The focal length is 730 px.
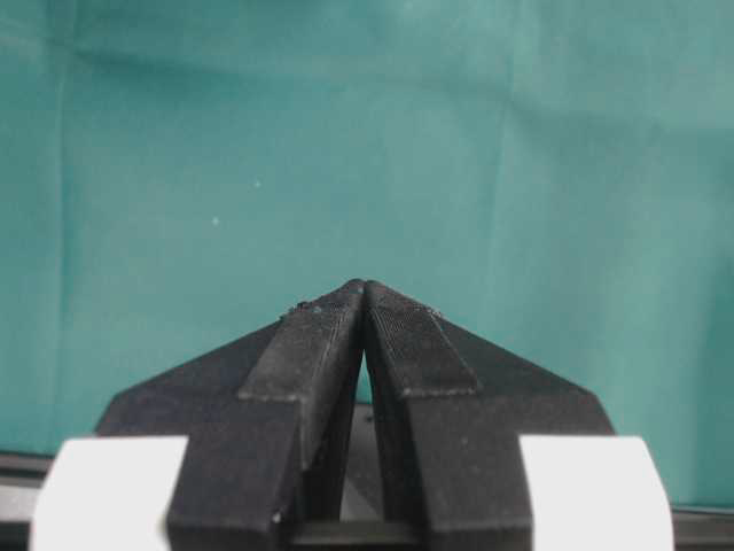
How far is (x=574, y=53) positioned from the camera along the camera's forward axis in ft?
1.266

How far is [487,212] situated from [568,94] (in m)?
0.076

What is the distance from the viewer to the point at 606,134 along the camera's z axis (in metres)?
0.394

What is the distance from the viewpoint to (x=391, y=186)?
0.392 m

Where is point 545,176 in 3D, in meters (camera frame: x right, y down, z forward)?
(0.104, -0.051, 0.396)

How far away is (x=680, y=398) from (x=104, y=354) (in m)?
0.328

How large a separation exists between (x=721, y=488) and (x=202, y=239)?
33.7 centimetres

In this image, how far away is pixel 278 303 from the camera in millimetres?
399

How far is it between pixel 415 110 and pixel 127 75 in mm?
150

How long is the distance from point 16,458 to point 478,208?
0.291 meters

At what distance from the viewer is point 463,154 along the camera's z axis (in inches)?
15.40

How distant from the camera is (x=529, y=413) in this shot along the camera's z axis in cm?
7.1

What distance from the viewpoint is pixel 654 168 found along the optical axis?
39.8cm

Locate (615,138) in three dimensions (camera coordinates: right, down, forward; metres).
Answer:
(0.142, -0.072, 0.395)

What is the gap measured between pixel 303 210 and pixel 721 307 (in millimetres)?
244

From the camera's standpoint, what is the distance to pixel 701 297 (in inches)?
16.23

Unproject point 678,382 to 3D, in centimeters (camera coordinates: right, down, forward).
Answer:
(18.7, 6.5, 42.0)

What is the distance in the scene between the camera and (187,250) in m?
0.391
